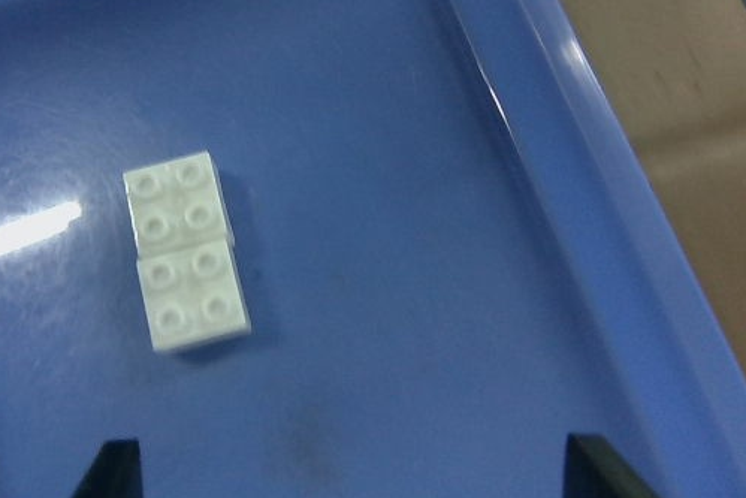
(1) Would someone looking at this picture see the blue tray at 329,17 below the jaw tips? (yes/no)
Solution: No
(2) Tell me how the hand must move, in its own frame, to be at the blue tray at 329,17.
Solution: Right 0.001 m, up 0.119 m and forward 0.139 m
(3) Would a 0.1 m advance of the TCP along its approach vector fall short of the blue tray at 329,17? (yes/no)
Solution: Yes
